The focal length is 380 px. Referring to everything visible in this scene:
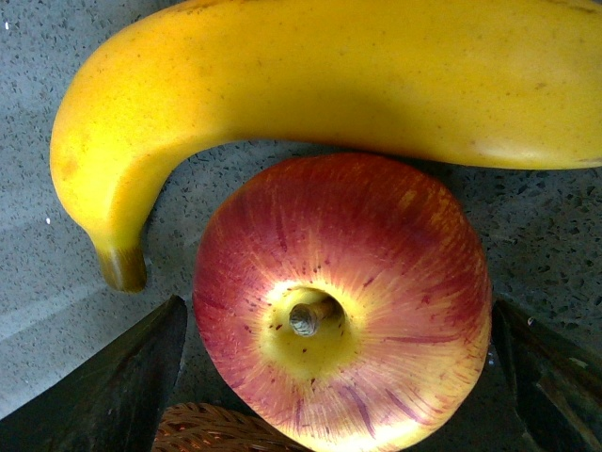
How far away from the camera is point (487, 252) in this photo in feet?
0.371

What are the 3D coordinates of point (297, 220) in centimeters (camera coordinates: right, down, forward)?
(0.0, -0.2, 7.2)

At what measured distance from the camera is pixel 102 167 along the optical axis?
12.0 cm

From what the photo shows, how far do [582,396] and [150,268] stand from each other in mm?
167

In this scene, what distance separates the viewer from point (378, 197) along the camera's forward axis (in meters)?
0.069

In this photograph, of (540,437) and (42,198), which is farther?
(42,198)

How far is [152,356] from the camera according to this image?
8.0 cm

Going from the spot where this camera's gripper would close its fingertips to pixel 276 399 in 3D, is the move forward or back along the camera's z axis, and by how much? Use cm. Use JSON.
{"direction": "back", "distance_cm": 1.9}

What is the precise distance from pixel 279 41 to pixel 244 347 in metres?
0.067

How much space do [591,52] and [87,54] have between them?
17.4cm

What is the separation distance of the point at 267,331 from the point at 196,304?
0.019 meters

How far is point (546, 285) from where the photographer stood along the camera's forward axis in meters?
0.108

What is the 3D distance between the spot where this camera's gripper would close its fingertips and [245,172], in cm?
6.5

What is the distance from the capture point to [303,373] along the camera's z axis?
7.9 cm

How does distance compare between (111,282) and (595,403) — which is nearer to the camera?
(595,403)

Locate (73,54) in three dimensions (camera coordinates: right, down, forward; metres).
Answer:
(-0.098, -0.077, 0.160)

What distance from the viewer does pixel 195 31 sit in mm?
90

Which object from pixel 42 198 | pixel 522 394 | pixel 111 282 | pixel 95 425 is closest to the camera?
pixel 95 425

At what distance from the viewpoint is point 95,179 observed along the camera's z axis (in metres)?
0.124

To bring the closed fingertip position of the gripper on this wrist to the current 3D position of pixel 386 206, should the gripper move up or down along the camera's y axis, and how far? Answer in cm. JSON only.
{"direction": "up", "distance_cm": 2.6}

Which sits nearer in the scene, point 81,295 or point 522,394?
point 522,394

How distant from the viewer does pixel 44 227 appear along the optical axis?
0.210 meters

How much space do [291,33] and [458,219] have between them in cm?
5.2

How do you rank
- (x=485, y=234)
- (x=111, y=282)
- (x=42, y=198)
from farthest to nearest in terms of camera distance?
(x=42, y=198) > (x=111, y=282) > (x=485, y=234)

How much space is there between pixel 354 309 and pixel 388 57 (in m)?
0.049

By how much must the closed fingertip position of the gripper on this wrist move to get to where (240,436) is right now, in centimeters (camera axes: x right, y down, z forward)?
(-3.4, 6.4, 5.4)

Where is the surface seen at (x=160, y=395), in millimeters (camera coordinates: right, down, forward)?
(-32, 38, 86)
